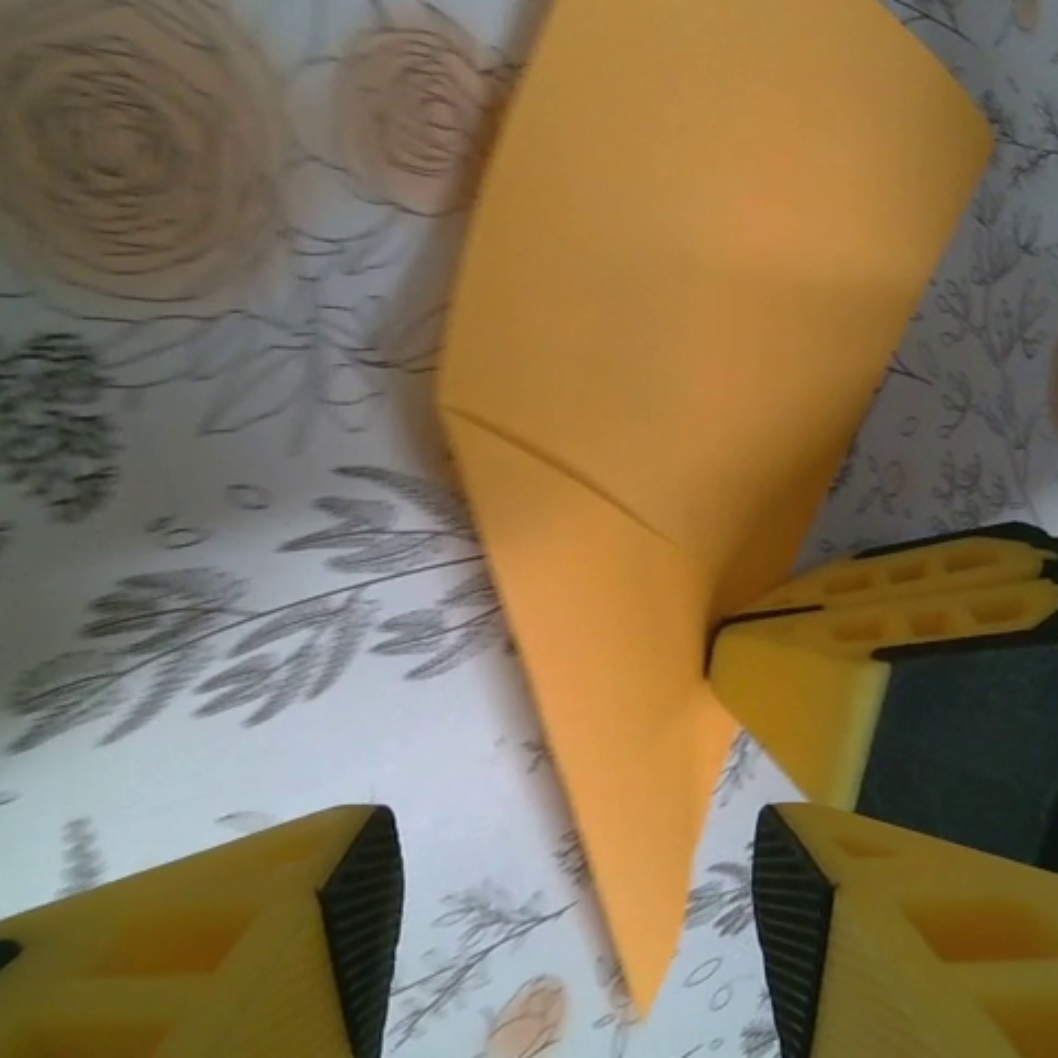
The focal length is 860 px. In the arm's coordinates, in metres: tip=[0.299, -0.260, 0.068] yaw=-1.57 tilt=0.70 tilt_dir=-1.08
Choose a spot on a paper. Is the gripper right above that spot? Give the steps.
Paper: pixel (726, 192)
Where the gripper would land: (373, 712)
Error right in the picture ≈ 0.069 m
Error up in the picture ≈ 0.086 m
Picture right, in the arm's axes = (cos(yaw), sin(yaw)) = (cos(-1.57), sin(-1.57)) = (0.001, -1.000)
Picture up, in the arm's axes = (-sin(yaw), cos(yaw)) = (1.000, 0.001)
Move = error right * picture right + error up * picture up = 0.069 * (0.001, -1.000) + 0.086 * (1.000, 0.001) = (0.086, -0.069) m
New position = tip + move = (0.299, -0.260) + (0.086, -0.069) = (0.385, -0.329) m
Length of the move = sqrt(0.086^2 + (-0.069)^2) = 0.110 m
Lined up (within 0.02 m)? 0.110 >= 0.02, so no
